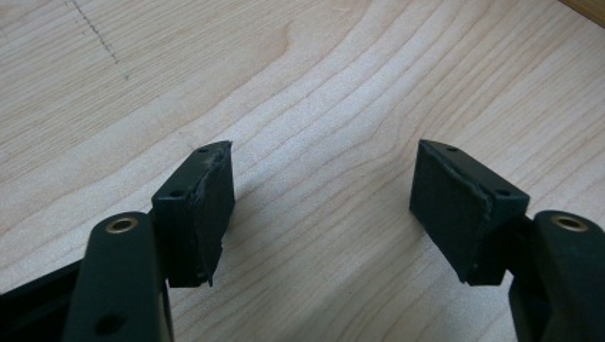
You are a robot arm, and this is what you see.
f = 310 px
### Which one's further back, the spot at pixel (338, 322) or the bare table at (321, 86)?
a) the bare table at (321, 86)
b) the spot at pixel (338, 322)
a) the bare table at (321, 86)

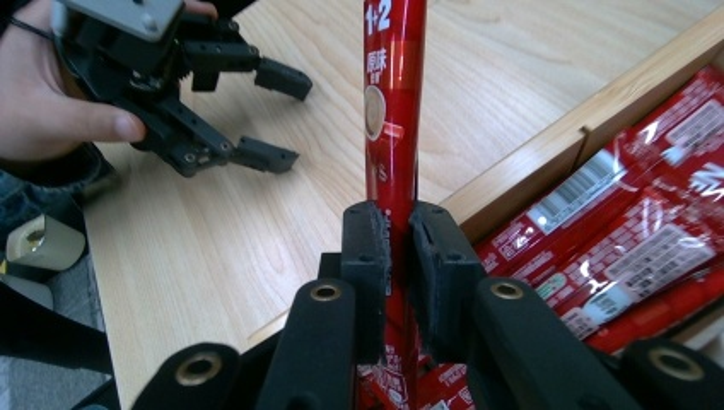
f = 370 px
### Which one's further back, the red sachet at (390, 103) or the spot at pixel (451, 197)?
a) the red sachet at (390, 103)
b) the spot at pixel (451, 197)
b) the spot at pixel (451, 197)

